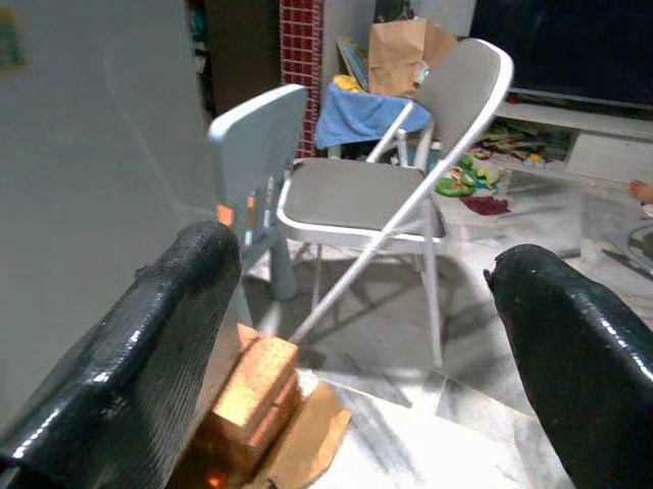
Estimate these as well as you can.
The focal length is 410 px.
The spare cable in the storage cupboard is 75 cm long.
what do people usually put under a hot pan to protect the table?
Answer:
A trivet
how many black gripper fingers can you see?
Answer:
Two
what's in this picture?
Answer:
A cluttered room with a grey folding chair and a small pale-blue chair on a shiny tiled floor, seen between two black gripper fingers.
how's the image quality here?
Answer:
It's a bit soft and grainy, with bright glare on the floor near the bottom.
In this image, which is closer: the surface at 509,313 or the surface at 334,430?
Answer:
The surface at 509,313
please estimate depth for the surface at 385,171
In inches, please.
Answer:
42.3 in
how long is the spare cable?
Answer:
75 cm
